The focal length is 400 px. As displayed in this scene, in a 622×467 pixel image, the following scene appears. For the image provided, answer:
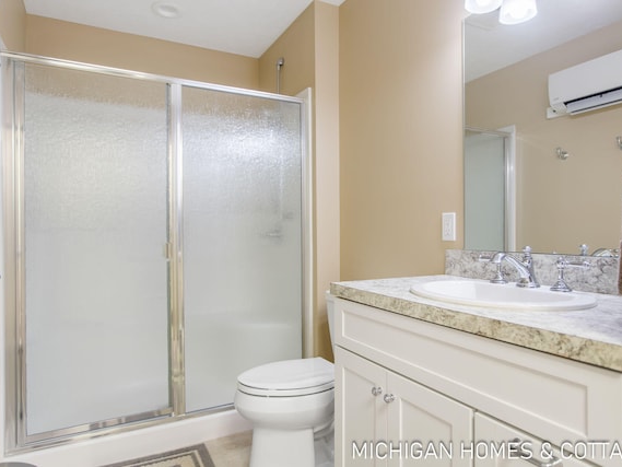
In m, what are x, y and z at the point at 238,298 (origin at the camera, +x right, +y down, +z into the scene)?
(-0.41, 0.37, 2.31)

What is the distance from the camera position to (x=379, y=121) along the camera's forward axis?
6.63 feet

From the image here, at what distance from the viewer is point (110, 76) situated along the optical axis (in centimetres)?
202

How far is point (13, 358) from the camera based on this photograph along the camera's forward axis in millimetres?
1846

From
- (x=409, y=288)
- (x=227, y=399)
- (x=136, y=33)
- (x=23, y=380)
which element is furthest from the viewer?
(x=136, y=33)

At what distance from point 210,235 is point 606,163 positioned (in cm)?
178

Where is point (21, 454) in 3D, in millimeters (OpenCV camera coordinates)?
(-1290, 984, 1842)

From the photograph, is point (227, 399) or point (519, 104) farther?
point (227, 399)

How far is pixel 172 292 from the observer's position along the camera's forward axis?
2.14 metres

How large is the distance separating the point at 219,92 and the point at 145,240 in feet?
2.93

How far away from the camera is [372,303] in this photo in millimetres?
1154

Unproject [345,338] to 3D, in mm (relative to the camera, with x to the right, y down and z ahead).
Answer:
(113, 339, 1305)

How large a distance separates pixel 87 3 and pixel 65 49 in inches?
14.4

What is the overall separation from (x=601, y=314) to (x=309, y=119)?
6.13 ft

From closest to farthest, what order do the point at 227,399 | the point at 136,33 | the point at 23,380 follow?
the point at 23,380 → the point at 227,399 → the point at 136,33

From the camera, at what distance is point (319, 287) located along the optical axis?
238 cm

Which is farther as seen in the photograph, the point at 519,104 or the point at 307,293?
the point at 307,293

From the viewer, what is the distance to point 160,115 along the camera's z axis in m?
2.12

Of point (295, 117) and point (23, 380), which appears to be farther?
point (295, 117)

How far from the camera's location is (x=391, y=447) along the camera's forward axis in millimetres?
1081

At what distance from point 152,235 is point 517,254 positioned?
169 centimetres

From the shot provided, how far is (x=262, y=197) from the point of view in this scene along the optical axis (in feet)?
7.73

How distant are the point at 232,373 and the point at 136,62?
2.15 m
